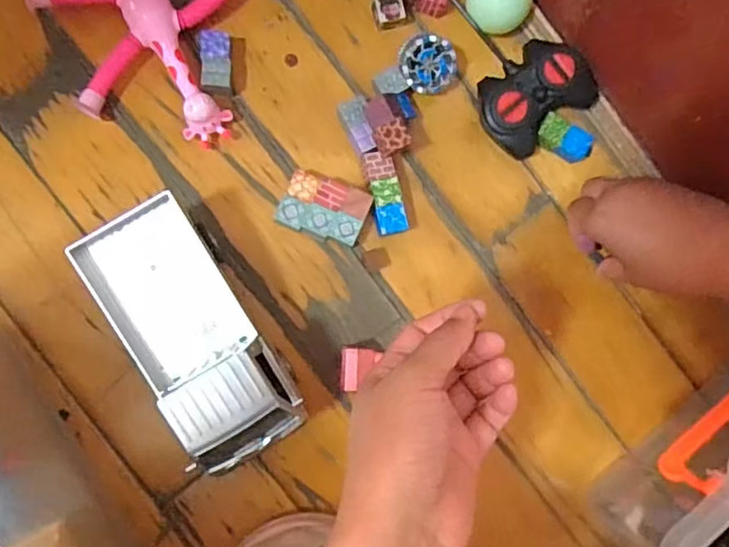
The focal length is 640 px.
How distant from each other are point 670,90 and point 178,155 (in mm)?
381

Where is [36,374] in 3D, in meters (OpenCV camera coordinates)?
(-0.228, 0.070, 0.445)

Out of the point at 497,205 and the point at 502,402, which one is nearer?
the point at 502,402

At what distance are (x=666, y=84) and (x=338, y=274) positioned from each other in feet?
0.97

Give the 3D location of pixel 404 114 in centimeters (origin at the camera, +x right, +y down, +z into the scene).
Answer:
(3.0, -12.0, 48.3)

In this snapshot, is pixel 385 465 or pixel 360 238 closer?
pixel 385 465

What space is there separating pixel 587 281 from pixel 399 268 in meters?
0.15

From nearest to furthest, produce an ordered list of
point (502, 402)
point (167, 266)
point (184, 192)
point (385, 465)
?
1. point (385, 465)
2. point (502, 402)
3. point (167, 266)
4. point (184, 192)

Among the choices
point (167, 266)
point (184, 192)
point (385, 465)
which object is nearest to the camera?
point (385, 465)

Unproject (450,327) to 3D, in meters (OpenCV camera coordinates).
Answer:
(0.042, 0.027, 0.316)

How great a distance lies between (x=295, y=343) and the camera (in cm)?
47.7

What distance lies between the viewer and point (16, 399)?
0.41 metres

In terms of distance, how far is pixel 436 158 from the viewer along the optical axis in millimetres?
505

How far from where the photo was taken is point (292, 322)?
479 mm

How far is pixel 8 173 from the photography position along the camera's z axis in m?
0.47

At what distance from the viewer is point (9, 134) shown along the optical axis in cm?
46.9

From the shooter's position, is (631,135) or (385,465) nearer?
(385,465)

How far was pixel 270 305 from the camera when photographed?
18.78 inches

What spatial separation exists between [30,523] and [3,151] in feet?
0.87

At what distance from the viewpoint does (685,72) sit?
48.8cm

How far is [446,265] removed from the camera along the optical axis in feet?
1.63

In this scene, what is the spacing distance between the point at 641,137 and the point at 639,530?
0.978 ft

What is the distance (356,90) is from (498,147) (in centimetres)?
12.1
